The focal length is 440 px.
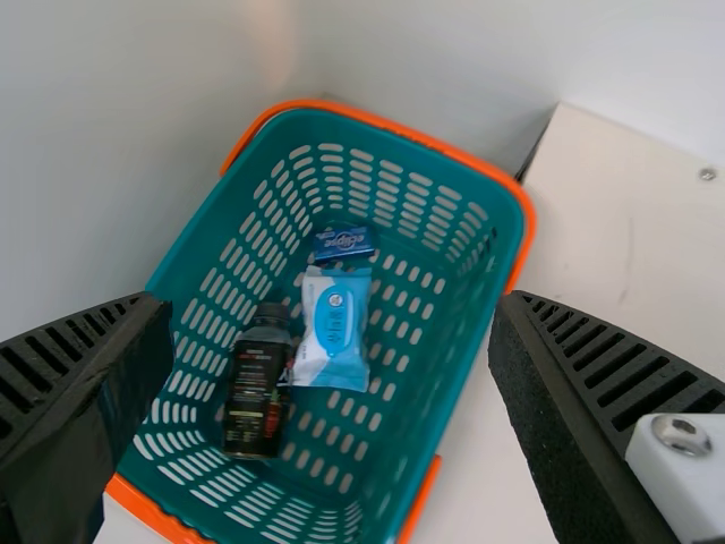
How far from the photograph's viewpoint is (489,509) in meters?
0.354

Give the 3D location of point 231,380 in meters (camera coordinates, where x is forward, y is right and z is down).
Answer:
(0.465, -0.138, 0.122)

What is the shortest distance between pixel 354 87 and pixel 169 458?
50.6 cm

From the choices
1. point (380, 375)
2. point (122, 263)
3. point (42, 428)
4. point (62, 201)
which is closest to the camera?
point (42, 428)

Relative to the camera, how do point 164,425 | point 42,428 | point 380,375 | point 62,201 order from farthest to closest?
point 380,375 → point 164,425 → point 62,201 → point 42,428

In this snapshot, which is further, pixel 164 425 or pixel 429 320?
pixel 429 320

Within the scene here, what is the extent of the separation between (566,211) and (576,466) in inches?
16.54

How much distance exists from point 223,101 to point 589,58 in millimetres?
387

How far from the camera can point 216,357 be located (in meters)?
0.485

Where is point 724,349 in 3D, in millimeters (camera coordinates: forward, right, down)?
(397, 329, 77)

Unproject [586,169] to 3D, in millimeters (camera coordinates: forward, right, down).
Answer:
(460, 234, -100)

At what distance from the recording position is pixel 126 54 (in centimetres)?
37.8

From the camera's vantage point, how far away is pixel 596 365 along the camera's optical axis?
0.083 metres

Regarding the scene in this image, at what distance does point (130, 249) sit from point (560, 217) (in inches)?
17.59

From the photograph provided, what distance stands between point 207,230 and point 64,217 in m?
0.129

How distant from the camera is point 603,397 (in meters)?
0.077

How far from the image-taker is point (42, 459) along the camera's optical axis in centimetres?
6.4

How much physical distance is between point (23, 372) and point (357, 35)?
54.4cm

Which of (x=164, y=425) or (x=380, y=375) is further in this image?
(x=380, y=375)

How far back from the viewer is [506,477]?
14.24 inches

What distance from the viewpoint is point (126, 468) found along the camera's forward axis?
0.337m

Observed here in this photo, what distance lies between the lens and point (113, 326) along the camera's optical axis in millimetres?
97

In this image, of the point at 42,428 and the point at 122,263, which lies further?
the point at 122,263
